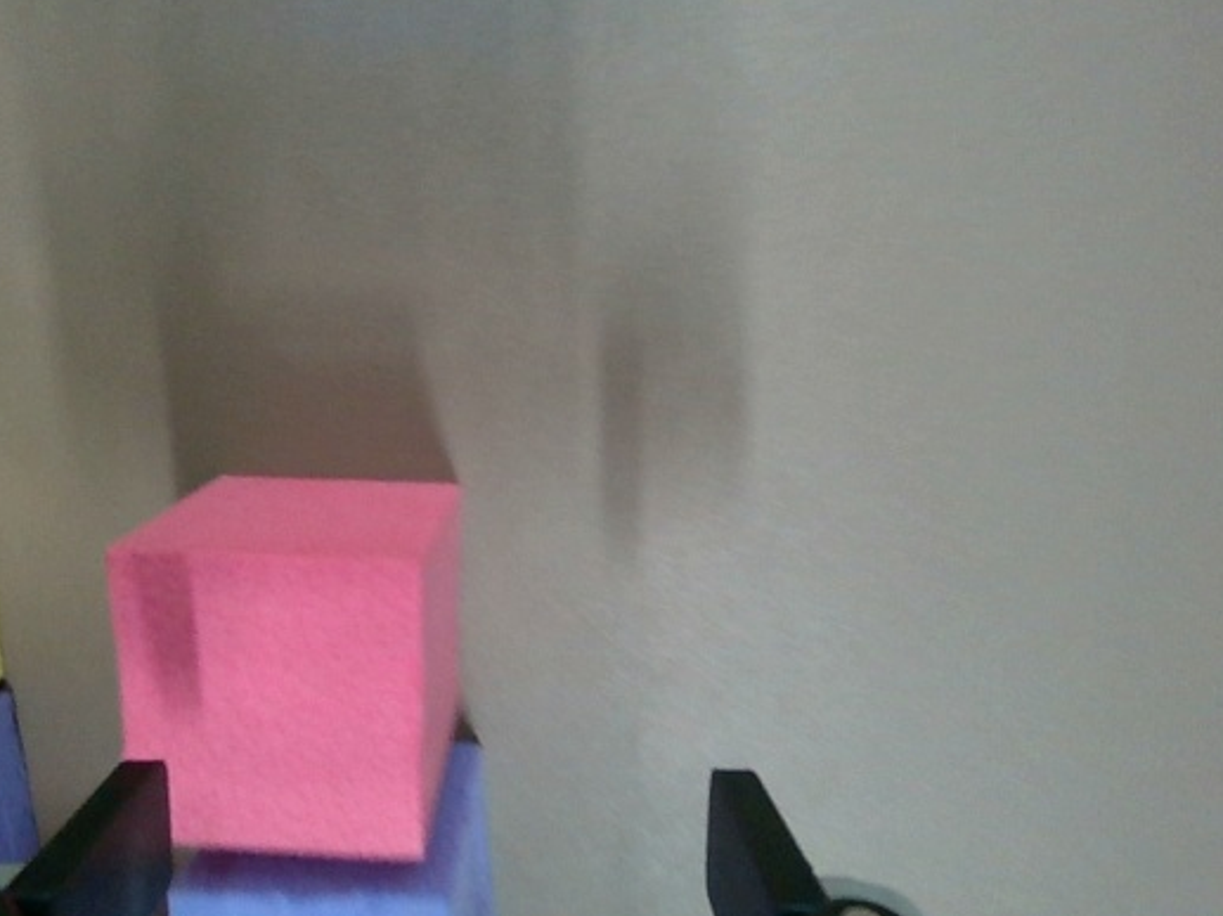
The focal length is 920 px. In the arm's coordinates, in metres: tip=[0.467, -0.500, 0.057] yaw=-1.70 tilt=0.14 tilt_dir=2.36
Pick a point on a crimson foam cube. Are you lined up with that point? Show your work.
Crimson foam cube: at (292, 661)
Spot straight below the gripper: (480, 668)
Gap right in the image ≈ -0.027 m
Gap up in the image ≈ 0.029 m
Image right, in the arm's axes = (cos(yaw), sin(yaw)) = (cos(-1.70), sin(-1.70)) = (-0.129, -0.992)
Image up, in the arm's axes = (-sin(yaw), cos(yaw)) = (0.992, -0.129)
Move = gap right × image right + gap up × image up = -0.027 × (-0.129, -0.992) + 0.029 × (0.992, -0.129) = (0.032, 0.023) m
New position = tip + move = (0.467, -0.500) + (0.032, 0.023) = (0.499, -0.477) m
Length of the move = √(0.032² + 0.023²) = 0.039 m
Lined up (within 0.02 m)? 0.039 ≥ 0.02, so no
